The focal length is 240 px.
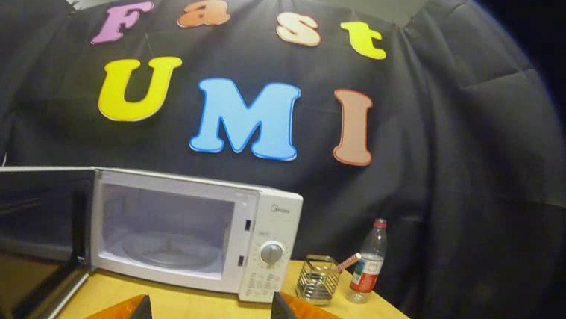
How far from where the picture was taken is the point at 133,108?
2.328 ft

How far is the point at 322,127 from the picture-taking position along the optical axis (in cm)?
81.6

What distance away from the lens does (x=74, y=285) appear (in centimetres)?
24.6

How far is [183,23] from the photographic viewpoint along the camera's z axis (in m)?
0.83

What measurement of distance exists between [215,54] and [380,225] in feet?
2.68

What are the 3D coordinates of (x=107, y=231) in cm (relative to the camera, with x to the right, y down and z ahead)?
(-32.4, 14.6, 34.9)

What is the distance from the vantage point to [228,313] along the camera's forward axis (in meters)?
0.32

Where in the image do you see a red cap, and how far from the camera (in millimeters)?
(380,223), 498 millimeters

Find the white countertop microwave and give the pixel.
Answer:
(193, 233)

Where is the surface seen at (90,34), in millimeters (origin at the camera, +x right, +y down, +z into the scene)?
(-793, -747, 735)

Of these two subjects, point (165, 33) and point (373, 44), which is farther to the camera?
point (373, 44)

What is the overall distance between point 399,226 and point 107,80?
4.016ft

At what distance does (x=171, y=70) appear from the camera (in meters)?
0.77

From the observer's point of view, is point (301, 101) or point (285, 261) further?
point (301, 101)

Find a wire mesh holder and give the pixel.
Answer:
(318,280)

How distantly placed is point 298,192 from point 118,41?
39.38 inches

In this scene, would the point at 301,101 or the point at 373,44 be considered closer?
the point at 301,101

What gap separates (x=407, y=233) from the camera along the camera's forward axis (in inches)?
30.71

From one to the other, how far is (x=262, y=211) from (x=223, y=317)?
8.43 inches

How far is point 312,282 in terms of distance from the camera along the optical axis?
1.434ft

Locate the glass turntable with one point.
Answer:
(167, 252)
